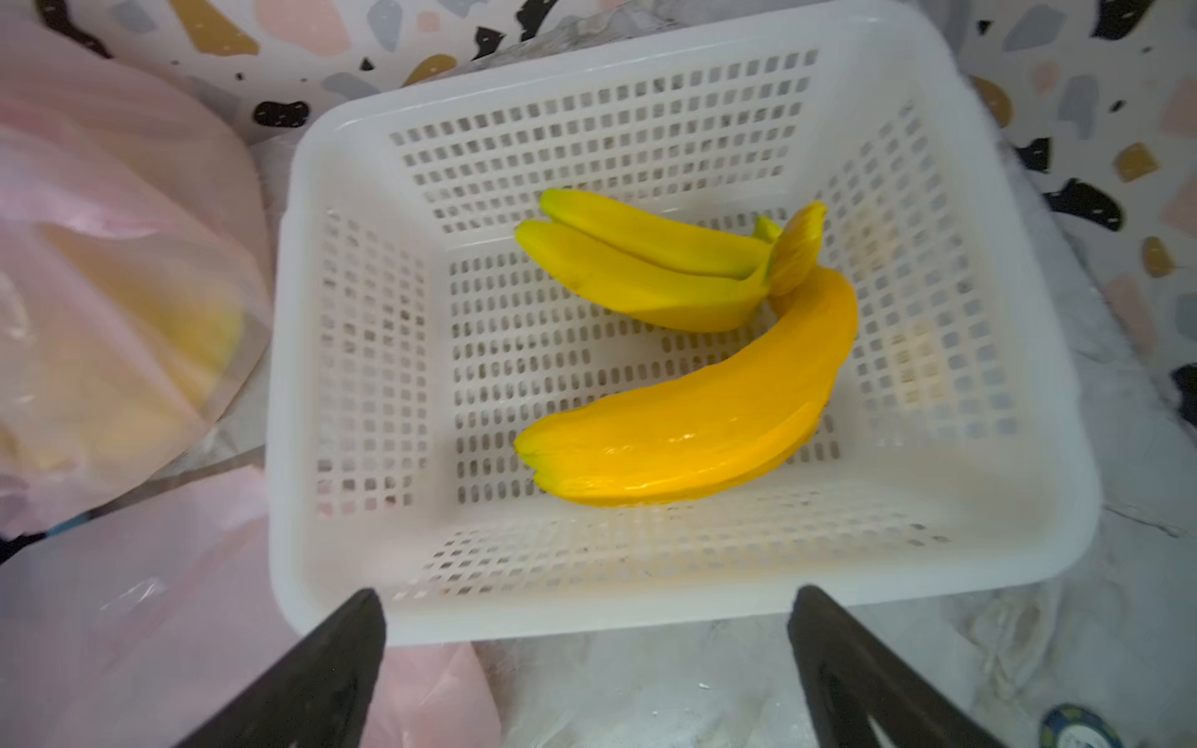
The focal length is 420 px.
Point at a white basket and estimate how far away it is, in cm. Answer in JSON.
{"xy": [1062, 388], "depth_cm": 16.9}
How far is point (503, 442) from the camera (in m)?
0.296
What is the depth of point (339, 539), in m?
0.207
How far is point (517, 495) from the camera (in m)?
0.283
